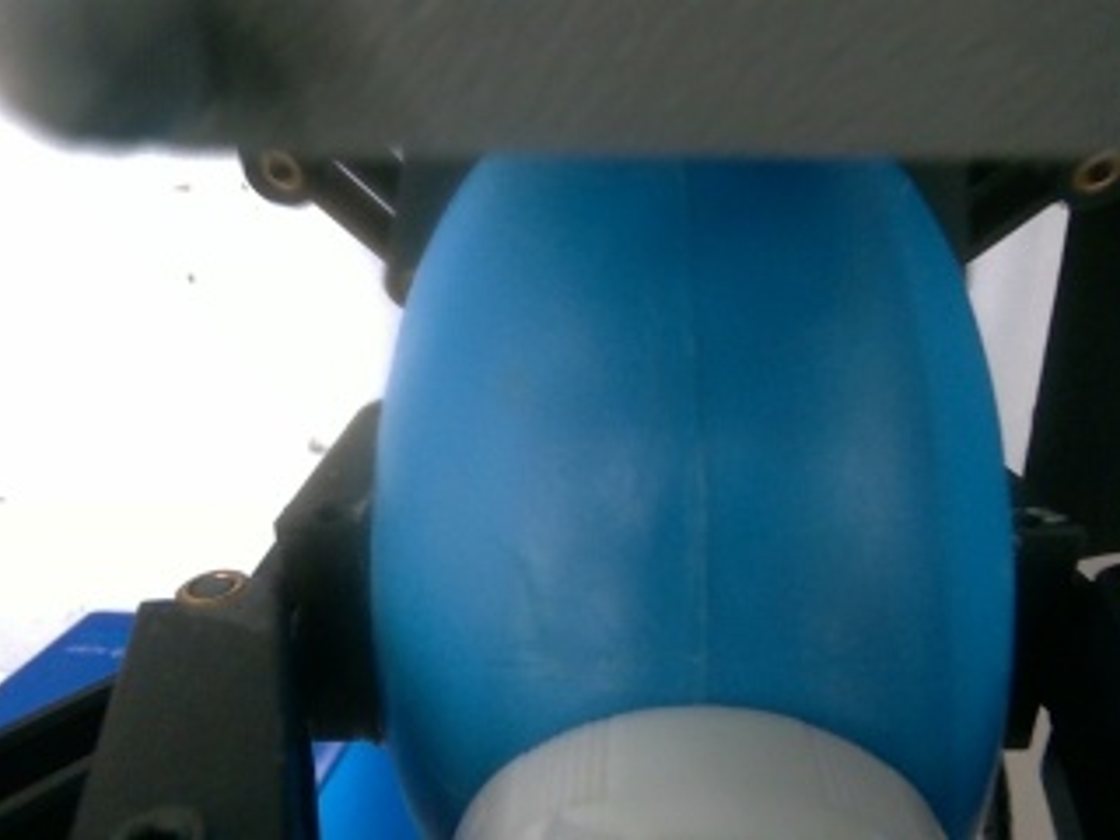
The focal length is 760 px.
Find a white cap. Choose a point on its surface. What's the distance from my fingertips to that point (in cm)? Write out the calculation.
Where the fingertips would meet: pixel (632, 471), depth ≈ 11.4 cm
White cap: pixel (698, 771), depth ≈ 5.4 cm
Forward = object depth − fingertip depth = 5.4 − 11.4 = -6.0 cm
Right of the fingertips ≈ 0.0 cm
Down from the fingertips ≈ 1.7 cm
Distance = √(forward² + right² + down²) = √((-6.0)² + 0.0² + 1.7²) = 6.2 cm
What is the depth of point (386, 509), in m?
0.070
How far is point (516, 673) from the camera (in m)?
0.062
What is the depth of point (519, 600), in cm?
6.2
